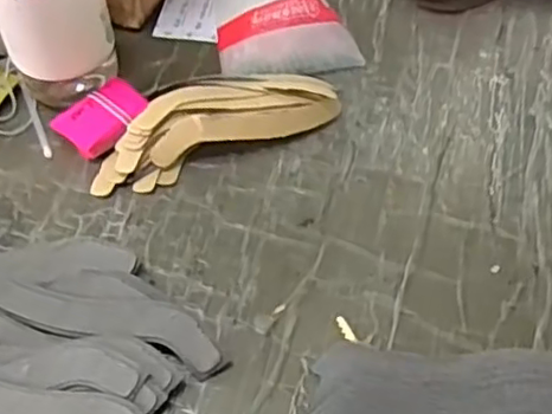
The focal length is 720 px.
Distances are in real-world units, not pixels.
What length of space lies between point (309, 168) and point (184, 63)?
0.508 feet

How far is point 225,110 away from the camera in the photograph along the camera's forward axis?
55.6 centimetres

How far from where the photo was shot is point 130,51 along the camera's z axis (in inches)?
24.85

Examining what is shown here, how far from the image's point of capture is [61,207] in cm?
52.8

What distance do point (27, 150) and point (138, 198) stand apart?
10.1 centimetres

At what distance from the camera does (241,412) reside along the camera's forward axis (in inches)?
16.84

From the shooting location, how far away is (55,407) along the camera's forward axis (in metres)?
0.421

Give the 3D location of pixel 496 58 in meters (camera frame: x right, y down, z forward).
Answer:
(0.183, -0.122, 0.622)

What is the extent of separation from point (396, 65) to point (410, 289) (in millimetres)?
222

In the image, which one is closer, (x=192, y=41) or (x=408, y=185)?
(x=408, y=185)

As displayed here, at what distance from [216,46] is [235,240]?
8.06 inches

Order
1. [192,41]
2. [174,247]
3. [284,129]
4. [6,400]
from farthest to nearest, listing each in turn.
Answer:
[192,41], [284,129], [174,247], [6,400]

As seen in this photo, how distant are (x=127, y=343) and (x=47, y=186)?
0.163 m

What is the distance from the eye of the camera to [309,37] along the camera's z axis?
61.4 cm

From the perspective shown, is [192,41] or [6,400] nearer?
[6,400]

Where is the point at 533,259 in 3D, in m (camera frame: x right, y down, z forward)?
(0.176, 0.037, 0.499)

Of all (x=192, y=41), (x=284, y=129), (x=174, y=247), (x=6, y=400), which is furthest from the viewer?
(x=192, y=41)

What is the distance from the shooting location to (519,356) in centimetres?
44.0

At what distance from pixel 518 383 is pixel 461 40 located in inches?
13.03

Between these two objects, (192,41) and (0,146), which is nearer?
(0,146)

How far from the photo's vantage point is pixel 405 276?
0.489 metres

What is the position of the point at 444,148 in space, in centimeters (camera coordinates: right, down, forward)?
(12.8, -4.3, 56.1)

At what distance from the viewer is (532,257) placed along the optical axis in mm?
500
